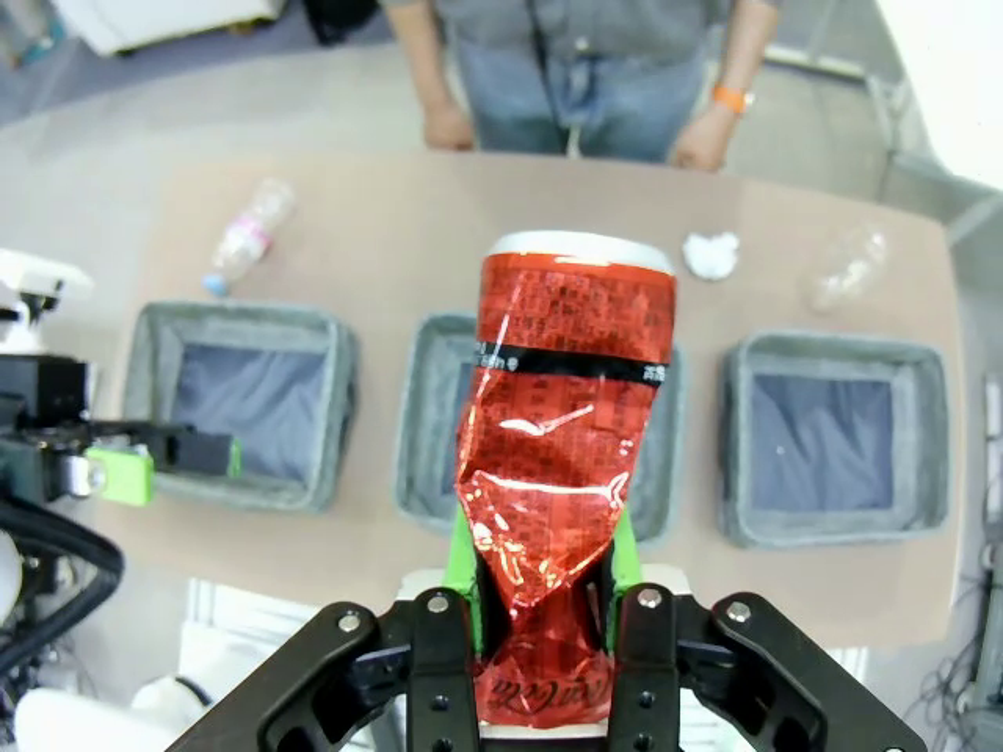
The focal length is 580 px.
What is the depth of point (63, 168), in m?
1.922
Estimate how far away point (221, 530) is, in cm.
65.3
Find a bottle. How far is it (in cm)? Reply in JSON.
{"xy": [248, 235], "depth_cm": 68.2}
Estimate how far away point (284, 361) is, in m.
0.685
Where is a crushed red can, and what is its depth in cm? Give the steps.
Position in the image: (575, 317)
Edges: (458, 466), (628, 491)
Apparent span = sqrt((628 - 458)**2 + (491 - 466)**2) = 172 px
Real span ~ 4.1 cm
Depth = focal length * real span / apparent span = 580 * 4.1 / 172 = 13.8 cm
